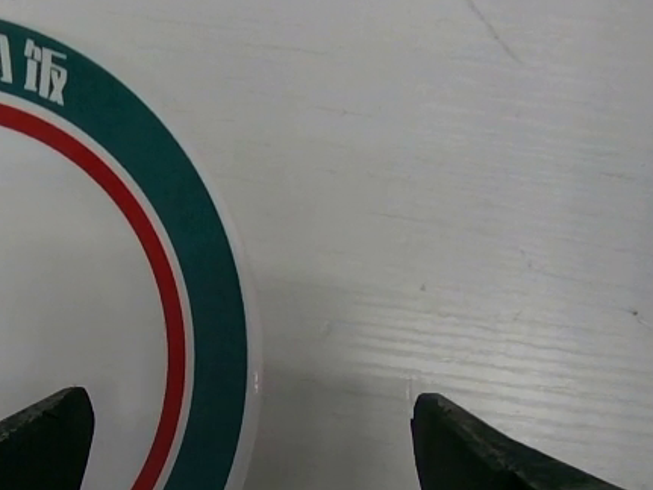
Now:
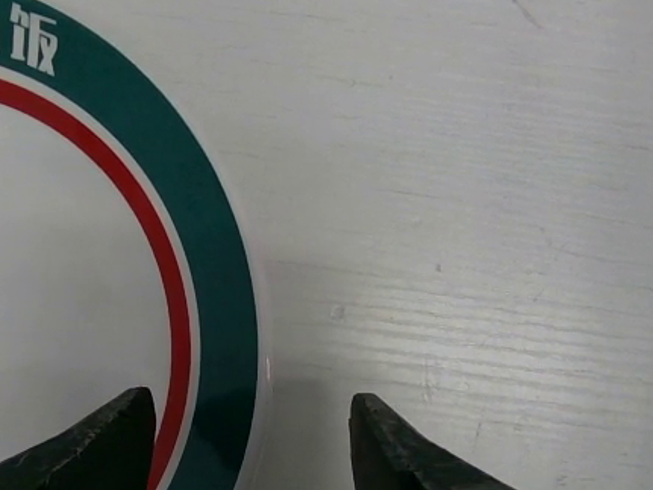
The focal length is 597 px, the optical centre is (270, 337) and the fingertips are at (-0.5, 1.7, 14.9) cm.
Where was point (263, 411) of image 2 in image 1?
[252, 422]
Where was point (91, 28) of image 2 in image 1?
[98, 62]
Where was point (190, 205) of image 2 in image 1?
[186, 225]
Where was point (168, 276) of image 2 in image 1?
[166, 292]
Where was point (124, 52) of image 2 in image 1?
[128, 84]
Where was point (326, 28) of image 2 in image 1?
[318, 61]
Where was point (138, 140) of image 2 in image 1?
[139, 164]
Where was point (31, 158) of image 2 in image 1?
[39, 180]
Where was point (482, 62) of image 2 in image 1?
[465, 95]
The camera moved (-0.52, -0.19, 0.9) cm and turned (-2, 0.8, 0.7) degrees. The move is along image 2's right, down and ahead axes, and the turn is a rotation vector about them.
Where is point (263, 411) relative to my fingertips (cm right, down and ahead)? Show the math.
Same point in image 1: (252, 422)
Lens distortion: small
With the camera's turn undone = (252, 422) rotated by (2, -0.8, -0.7) degrees = (245, 401)
Disparity in x = 245 - 263 = -18 px
Pixels from centre = 245 - 270 = -25 px
Depth = (focal length * move right - pixels from centre * move ahead) / disparity = (597 * (-0.52) - (-25) * 0.9) / (-18) = (-310.44 - (-22.5)) / (-18) = -287.94 / (-18) = 16.0 cm
Right of the camera = (x - centre x) * depth / focal length = (263 - 270) * 16.0 / 597 = -0.2 cm
Down from the camera = (y - centre y) * depth / focal length = (411 - 337) * 16.0 / 597 = 2.0 cm
Offset = (right, down, depth) - fingertips = (-0.2, 2.0, 16.0) - (-0.5, 1.7, 14.9) = (0.3, 0.3, 1.1) cm
If I closed now, would that point be between the fingertips? maybe
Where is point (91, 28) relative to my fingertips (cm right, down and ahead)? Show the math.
Same point in image 1: (98, 62)
Lens distortion: small
With the camera's turn undone = (98, 62) rotated by (2, -0.8, -0.7) degrees = (82, 37)
Disparity in x = 82 - 91 = -9 px, too small to triangulate
Estimated depth: about 15.0 cm
Right of the camera = (x - centre x) * depth / focal length = (91 - 270) * 15.0 / 597 = -4.5 cm
Down from the camera = (y - centre y) * depth / focal length = (28 - 337) * 15.0 / 597 = -7.8 cm
Offset = (right, down, depth) - fingertips = (-4.5, -7.8, 15.0) - (-0.5, 1.7, 14.9) = (-4.0, -9.5, 0.1) cm
If I closed now, would that point be between the fingertips? no
